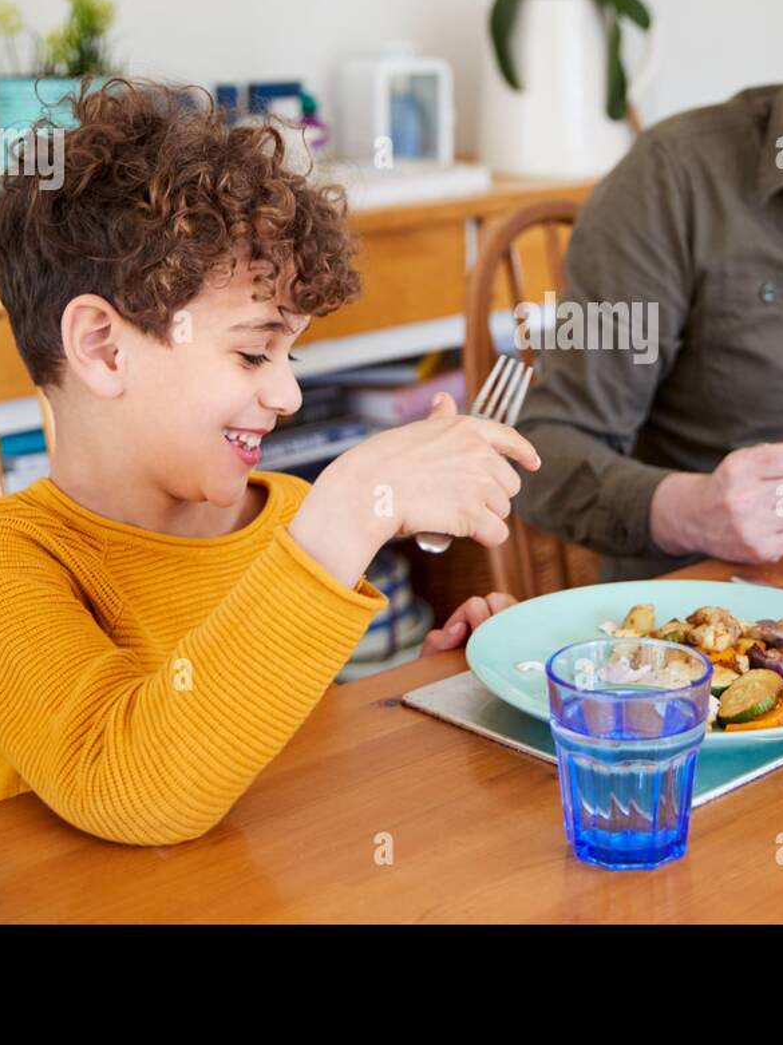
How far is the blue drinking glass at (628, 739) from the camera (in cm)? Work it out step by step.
Opposite edges: (625, 638), (625, 871)
Physical span ≈ 12.1 cm
Apparent span = 871 - 638 = 233 px
Focal length ≈ 1730 px
Distance = focal length * physical span / apparent span = 1730 * 12.1 / 233 = 89.8 cm
